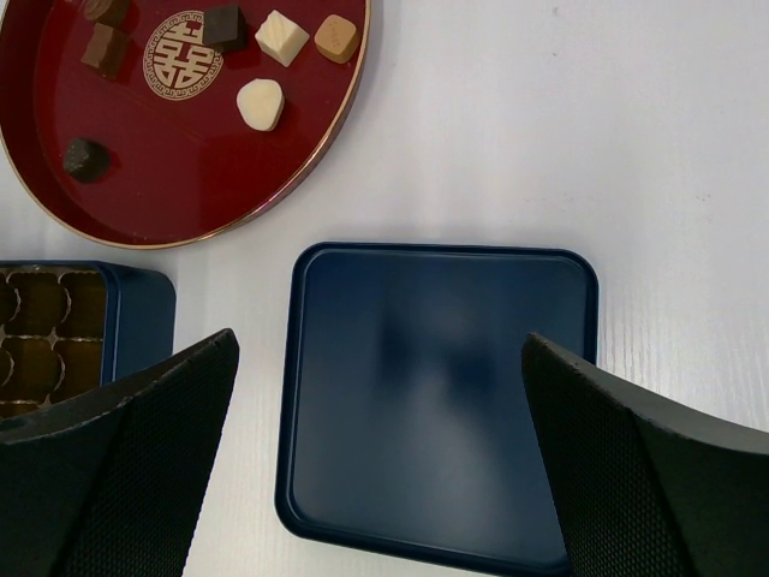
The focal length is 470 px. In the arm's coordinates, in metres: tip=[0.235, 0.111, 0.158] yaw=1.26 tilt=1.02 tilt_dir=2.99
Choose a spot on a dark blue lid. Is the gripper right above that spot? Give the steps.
Dark blue lid: pixel (410, 451)
Spot straight below the gripper: (442, 346)
Offset right in the image ≈ -0.021 m
Offset up in the image ≈ -0.063 m
Image right, in the arm's axes = (cos(yaw), sin(yaw)) = (cos(1.26), sin(1.26)) = (0.306, 0.952)
Image up, in the arm's axes = (-sin(yaw), cos(yaw)) = (-0.952, 0.306)
Move = offset right × image right + offset up × image up = -0.021 × (0.306, 0.952) + (-0.063) × (-0.952, 0.306) = (0.054, -0.039) m
Goal = tip + move = (0.235, 0.111) + (0.054, -0.039) = (0.289, 0.072) m
Length of the move = √(0.054² + (-0.039)²) = 0.067 m
Lined up (within 0.02 m)? 0.067 ≥ 0.02, so no
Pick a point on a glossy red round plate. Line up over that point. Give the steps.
Glossy red round plate: pixel (190, 174)
Spot straight below the gripper: (442, 346)
Offset right in the image ≈ -0.179 m
Offset up in the image ≈ 0.123 m
Image right, in the arm's axes = (cos(yaw), sin(yaw)) = (cos(1.26), sin(1.26)) = (0.306, 0.952)
Image up, in the arm's axes = (-sin(yaw), cos(yaw)) = (-0.952, 0.306)
Move = offset right × image right + offset up × image up = -0.179 × (0.306, 0.952) + 0.123 × (-0.952, 0.306) = (-0.172, -0.133) m
Goal = tip + move = (0.235, 0.111) + (-0.172, -0.133) = (0.063, -0.022) m
Length of the move = √((-0.172)² + (-0.133)²) = 0.217 m
Already lined up (within 0.02 m)? 0.217 ≥ 0.02, so no
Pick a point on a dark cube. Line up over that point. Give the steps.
Dark cube: pixel (222, 21)
Spot straight below the gripper: (442, 346)
Offset right in the image ≈ -0.145 m
Offset up in the image ≈ 0.223 m
Image right, in the arm's axes = (cos(yaw), sin(yaw)) = (cos(1.26), sin(1.26)) = (0.306, 0.952)
Image up, in the arm's axes = (-sin(yaw), cos(yaw)) = (-0.952, 0.306)
Move = offset right × image right + offset up × image up = -0.145 × (0.306, 0.952) + 0.223 × (-0.952, 0.306) = (-0.257, -0.070) m
Goal = tip + move = (0.235, 0.111) + (-0.257, -0.070) = (-0.022, 0.041) m
Length of the move = √((-0.257)² + (-0.070)²) = 0.266 m
Already lined up (within 0.02 m)? 0.266 ≥ 0.02, so no
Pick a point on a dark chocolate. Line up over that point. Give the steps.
Dark chocolate: pixel (87, 159)
Spot straight below the gripper: (442, 346)
Offset right in the image ≈ -0.257 m
Offset up in the image ≈ 0.137 m
Image right, in the arm's axes = (cos(yaw), sin(yaw)) = (cos(1.26), sin(1.26)) = (0.306, 0.952)
Image up, in the arm's axes = (-sin(yaw), cos(yaw)) = (-0.952, 0.306)
Move = offset right × image right + offset up × image up = -0.257 × (0.306, 0.952) + 0.137 × (-0.952, 0.306) = (-0.209, -0.203) m
Goal = tip + move = (0.235, 0.111) + (-0.209, -0.203) = (0.026, -0.092) m
Length of the move = √((-0.209)² + (-0.203)²) = 0.291 m
Already lined up (within 0.02 m)? 0.291 ≥ 0.02, so no
